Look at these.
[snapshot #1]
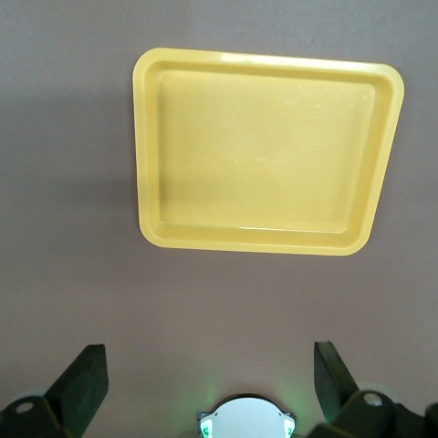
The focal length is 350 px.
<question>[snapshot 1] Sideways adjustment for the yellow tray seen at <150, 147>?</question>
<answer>left 9.7 centimetres</answer>
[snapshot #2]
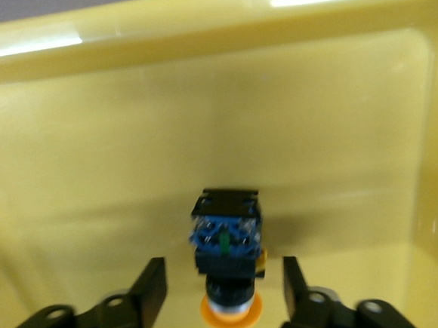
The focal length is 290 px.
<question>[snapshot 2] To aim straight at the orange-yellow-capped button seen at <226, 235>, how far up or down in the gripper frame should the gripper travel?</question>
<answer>up 2.5 centimetres</answer>
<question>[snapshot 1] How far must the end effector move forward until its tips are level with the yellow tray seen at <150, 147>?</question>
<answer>about 32.4 centimetres</answer>
